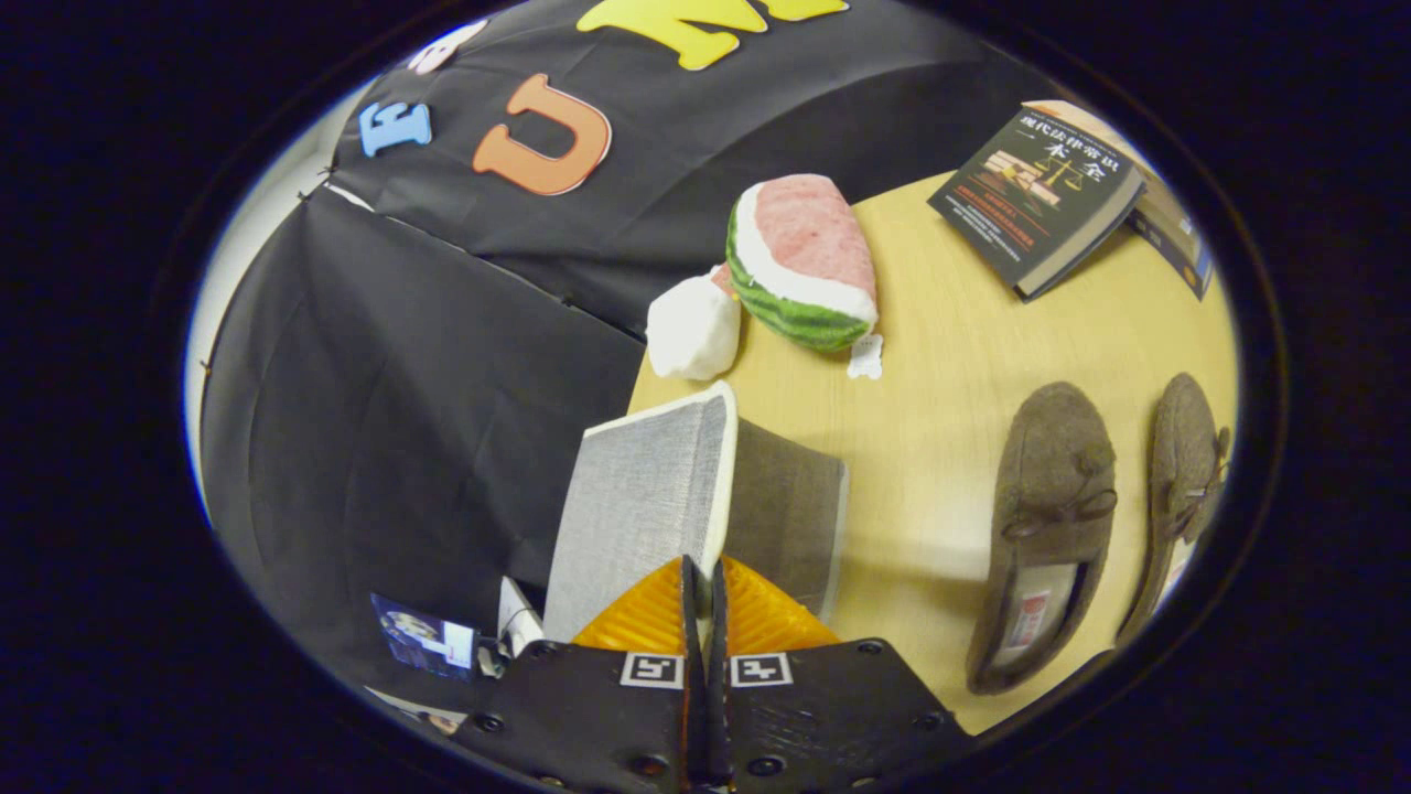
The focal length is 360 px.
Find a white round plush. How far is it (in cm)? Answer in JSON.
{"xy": [692, 312], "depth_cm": 43.3}
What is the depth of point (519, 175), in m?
0.523
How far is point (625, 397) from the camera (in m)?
1.071
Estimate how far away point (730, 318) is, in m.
0.446
